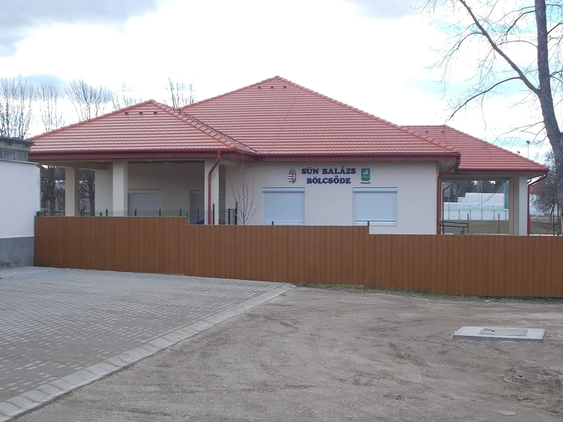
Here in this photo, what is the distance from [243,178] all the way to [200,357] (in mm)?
15035

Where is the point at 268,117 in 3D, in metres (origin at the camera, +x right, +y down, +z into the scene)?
(-0.57, -4.06, 25.28)

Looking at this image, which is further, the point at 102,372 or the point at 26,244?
the point at 26,244

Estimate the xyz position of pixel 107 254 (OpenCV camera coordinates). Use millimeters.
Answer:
(-5178, 1307, 17277)

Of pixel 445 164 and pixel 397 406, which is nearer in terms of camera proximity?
pixel 397 406

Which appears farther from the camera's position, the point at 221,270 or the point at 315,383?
the point at 221,270

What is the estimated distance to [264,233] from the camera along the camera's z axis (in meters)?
16.3

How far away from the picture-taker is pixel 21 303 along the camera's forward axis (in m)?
11.4

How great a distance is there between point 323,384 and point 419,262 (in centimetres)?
918

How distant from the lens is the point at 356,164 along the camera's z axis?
22.1 metres

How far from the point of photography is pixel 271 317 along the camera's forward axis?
1114 centimetres

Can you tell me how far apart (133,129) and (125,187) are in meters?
2.32

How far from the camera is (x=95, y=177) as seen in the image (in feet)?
85.1

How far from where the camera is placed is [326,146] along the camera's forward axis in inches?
878

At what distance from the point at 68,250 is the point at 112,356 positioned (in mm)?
10699

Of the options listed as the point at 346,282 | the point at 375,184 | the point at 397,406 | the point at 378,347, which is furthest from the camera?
the point at 375,184

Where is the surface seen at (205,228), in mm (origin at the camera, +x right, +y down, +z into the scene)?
(-2160, 490, 16589)

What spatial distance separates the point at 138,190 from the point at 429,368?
18.9 metres

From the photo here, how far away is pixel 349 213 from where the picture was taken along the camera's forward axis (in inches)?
874

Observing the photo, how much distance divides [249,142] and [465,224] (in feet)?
97.0

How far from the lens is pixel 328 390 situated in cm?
664

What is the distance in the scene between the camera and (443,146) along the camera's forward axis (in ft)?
71.3

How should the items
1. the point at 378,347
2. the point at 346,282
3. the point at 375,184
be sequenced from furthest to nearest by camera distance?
the point at 375,184
the point at 346,282
the point at 378,347
